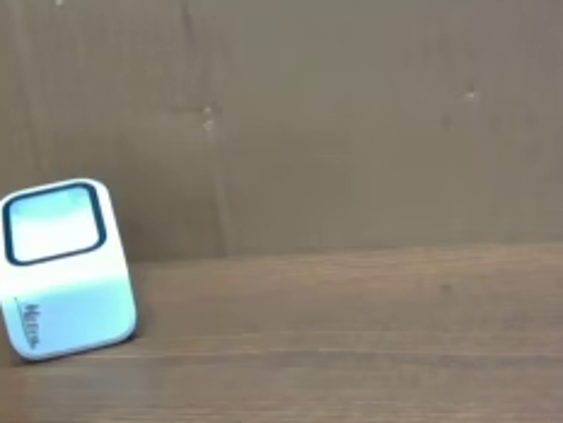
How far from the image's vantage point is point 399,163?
0.61 m

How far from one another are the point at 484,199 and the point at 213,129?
0.21 meters

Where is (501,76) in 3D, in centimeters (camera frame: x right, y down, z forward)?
(14.6, -9.0, 57.4)

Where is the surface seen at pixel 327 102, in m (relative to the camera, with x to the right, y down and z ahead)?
(0.031, -0.078, 0.598)

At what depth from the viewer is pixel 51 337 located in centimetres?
51.5

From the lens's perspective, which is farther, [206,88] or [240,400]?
[206,88]

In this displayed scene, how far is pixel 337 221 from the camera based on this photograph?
24.84 inches

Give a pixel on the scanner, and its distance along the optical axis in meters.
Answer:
[56, 264], 0.517 meters

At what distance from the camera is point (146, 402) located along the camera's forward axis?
46.0 centimetres

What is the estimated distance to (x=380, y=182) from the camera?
614 millimetres

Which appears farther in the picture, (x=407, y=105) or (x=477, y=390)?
(x=407, y=105)

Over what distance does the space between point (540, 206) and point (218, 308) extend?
243 millimetres

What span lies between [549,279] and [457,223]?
8.4 centimetres

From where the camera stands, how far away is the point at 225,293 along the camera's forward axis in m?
0.59

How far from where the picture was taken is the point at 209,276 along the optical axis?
62.4 centimetres

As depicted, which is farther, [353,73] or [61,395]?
[353,73]

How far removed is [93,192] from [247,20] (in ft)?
0.55

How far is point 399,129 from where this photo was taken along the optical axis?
0.60m
